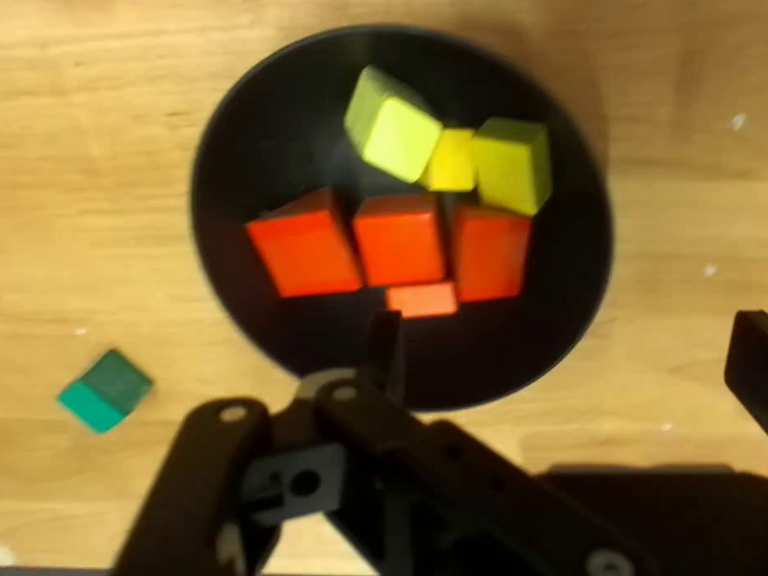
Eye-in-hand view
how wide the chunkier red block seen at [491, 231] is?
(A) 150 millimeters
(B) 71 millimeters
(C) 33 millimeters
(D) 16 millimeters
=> C
